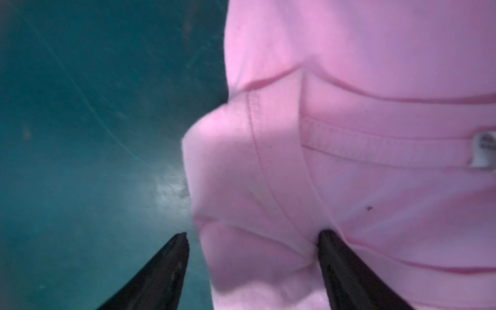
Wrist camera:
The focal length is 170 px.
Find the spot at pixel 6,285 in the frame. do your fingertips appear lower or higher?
higher
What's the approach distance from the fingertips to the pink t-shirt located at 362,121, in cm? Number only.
1.7
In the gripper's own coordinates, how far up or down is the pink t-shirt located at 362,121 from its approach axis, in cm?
6.3 up
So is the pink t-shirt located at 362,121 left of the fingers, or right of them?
right
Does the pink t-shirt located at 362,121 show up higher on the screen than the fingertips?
yes
